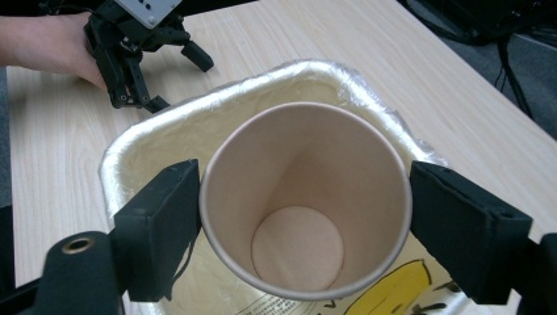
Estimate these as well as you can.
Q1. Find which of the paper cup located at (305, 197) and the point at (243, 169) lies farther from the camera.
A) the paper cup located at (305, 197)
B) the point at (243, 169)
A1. A)

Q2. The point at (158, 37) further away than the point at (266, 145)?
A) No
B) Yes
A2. B)

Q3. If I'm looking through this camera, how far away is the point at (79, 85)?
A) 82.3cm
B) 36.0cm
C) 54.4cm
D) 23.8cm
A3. B)

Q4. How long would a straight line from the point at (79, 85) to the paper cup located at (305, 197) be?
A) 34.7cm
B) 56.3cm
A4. A)

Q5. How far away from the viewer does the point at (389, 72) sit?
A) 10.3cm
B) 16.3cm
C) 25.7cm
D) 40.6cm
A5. D)

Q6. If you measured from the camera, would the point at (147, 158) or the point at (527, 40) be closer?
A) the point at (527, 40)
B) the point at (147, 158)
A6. B)

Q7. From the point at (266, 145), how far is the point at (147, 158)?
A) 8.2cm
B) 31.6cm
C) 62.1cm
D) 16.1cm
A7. A)

